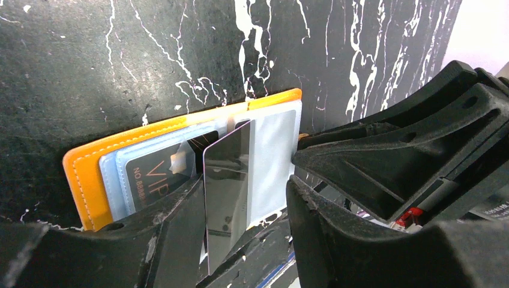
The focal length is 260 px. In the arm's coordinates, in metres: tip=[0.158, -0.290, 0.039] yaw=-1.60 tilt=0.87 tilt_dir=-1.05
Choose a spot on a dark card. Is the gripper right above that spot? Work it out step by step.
Dark card: pixel (227, 180)
Going straight down, the gripper lands at: (232, 170)
Offset right in the picture ≈ -0.005 m
Offset up in the picture ≈ -0.006 m
Picture right, in the arm's axes = (cos(yaw), sin(yaw)) = (cos(-1.60), sin(-1.60)) = (-0.029, -1.000)
Picture up, in the arm's axes = (-sin(yaw), cos(yaw)) = (1.000, -0.029)
Move = offset right × picture right + offset up × picture up = -0.005 × (-0.029, -1.000) + (-0.006) × (1.000, -0.029) = (-0.006, 0.005) m
Goal = tip + move = (0.158, -0.290) + (-0.006, 0.005) = (0.152, -0.285) m
Length of the move = √((-0.006)² + 0.005²) = 0.008 m
Lined up (within 0.02 m)? 0.008 < 0.02, so yes
